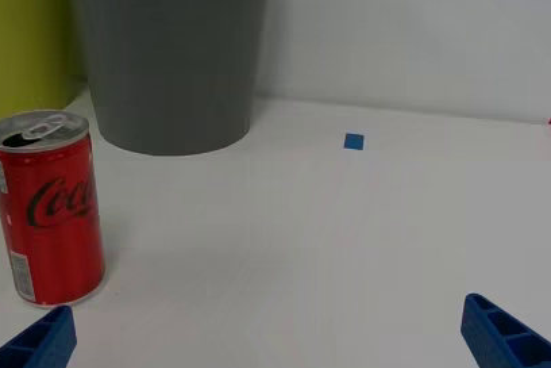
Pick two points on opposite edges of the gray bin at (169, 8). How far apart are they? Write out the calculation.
Physical size ≈ 16.0 cm
Edges: (76, 12), (261, 23)
Apparent size = √((261 - 76)² + (23 - 12)²) = 185 px
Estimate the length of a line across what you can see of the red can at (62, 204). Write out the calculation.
Physical size ≈ 4.9 cm
Edges: (0, 215), (96, 199)
Apparent size = √((96 - 0)² + (215 - 199)²) = 97 px
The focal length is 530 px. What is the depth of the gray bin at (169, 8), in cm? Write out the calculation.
Depth = focal length × physical size / apparent size = 530 × 16.0 / 185 = 45.8 cm
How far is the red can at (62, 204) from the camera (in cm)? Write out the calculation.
Depth = focal length × physical size / apparent size = 530 × 4.9 / 97 = 26.8 cm
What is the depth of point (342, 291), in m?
0.333
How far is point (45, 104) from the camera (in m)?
0.556
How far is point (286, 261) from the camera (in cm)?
35.8
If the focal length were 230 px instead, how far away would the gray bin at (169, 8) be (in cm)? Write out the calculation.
Depth = focal length × physical size / apparent size = 230 × 16.0 / 185 = 19.9 cm
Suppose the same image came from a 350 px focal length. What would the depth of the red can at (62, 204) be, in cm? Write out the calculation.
Depth = focal length × physical size / apparent size = 350 × 4.9 / 97 = 17.7 cm
